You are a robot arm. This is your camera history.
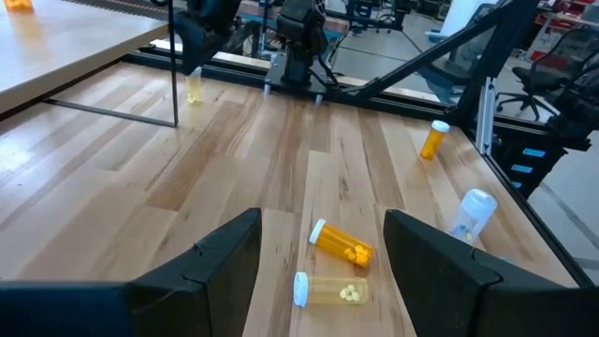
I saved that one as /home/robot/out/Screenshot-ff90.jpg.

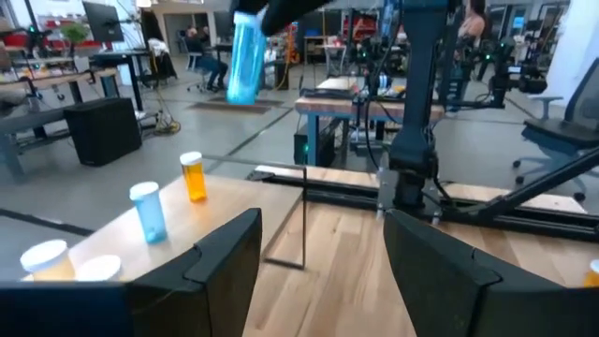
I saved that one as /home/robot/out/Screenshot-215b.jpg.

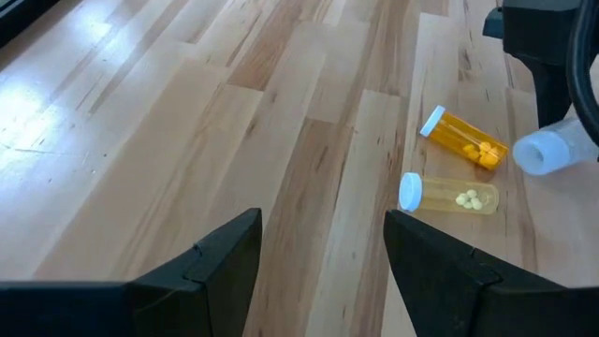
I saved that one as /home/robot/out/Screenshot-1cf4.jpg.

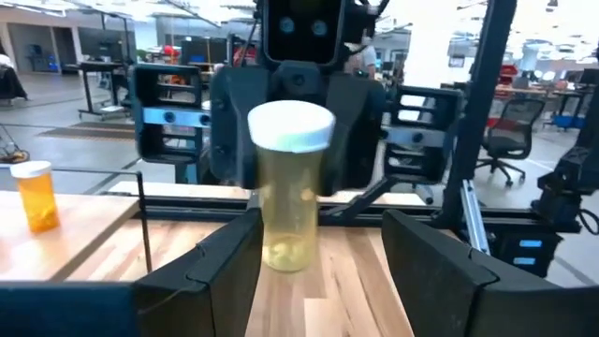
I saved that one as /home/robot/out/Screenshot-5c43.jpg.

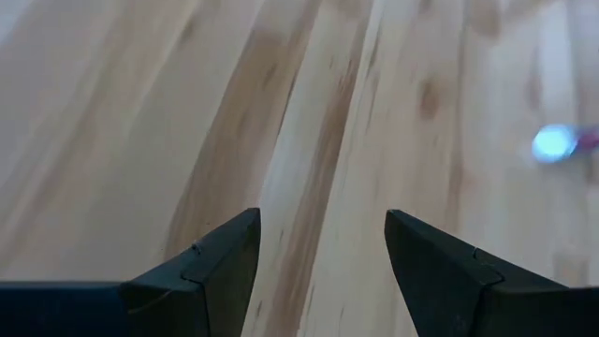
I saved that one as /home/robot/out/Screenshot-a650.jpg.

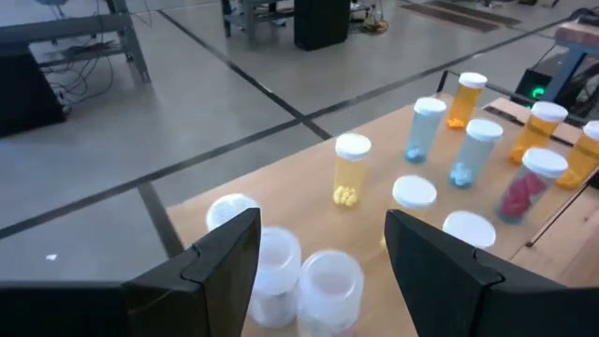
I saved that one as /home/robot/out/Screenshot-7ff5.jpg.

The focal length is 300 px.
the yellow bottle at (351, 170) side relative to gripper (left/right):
right
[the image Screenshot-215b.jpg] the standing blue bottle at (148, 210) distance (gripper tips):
10.3 inches
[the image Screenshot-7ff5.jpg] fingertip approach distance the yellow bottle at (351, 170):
5.0 inches
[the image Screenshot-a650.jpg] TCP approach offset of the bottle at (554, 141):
5.5 inches
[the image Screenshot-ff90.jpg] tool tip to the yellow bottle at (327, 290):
6.9 inches
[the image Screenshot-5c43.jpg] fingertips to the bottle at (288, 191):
left by 0.6 inches, up by 0.5 inches, forward by 0.1 inches
